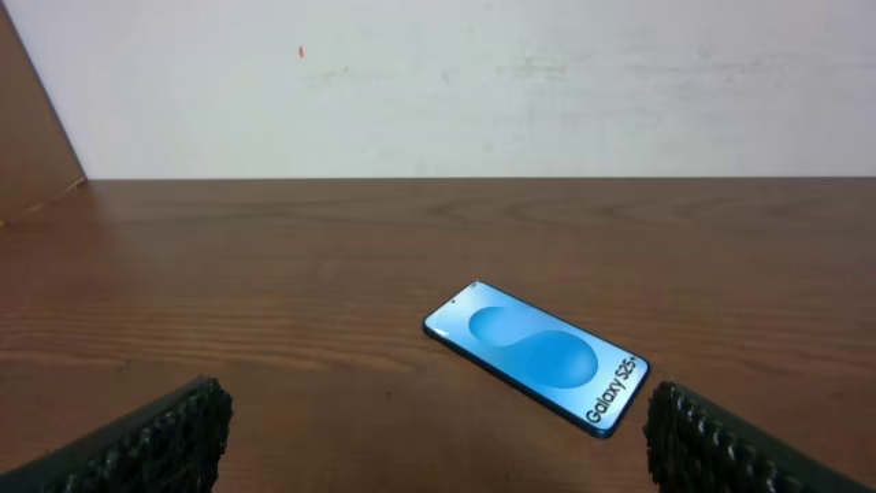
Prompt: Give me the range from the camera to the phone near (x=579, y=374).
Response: Approximately 0.303 m.

